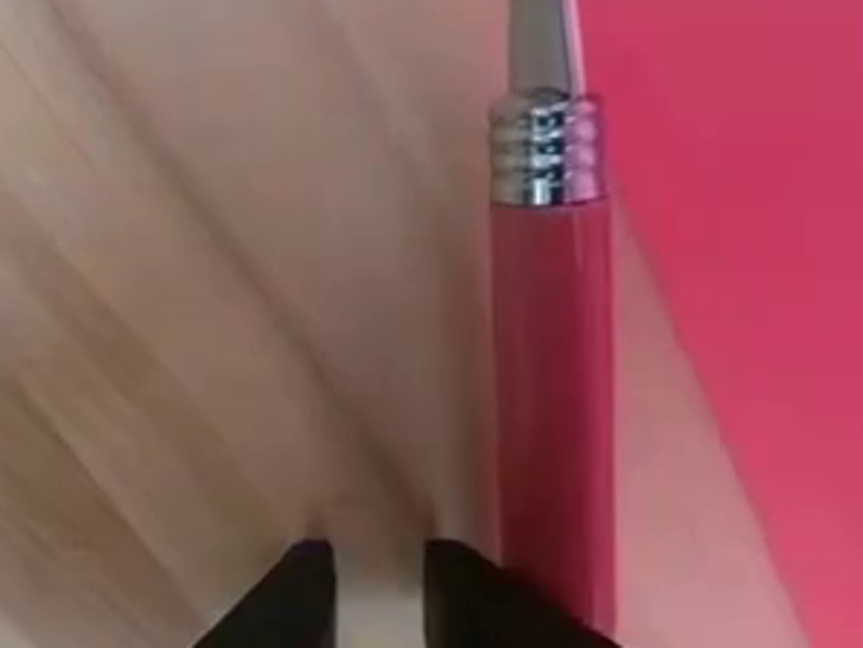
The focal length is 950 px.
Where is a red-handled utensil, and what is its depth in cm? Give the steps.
Location: (555, 383)
Opposite edges: (492, 258), (609, 255)
Apparent size = sqrt((609 - 492)^2 + (258 - 255)^2) = 117 px
Physical size: about 1.2 cm
Depth = focal length * physical size / apparent size = 950 * 1.2 / 117 = 9.7 cm
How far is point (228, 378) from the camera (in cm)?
9.8
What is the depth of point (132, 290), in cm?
9.4
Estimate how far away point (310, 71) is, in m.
0.09
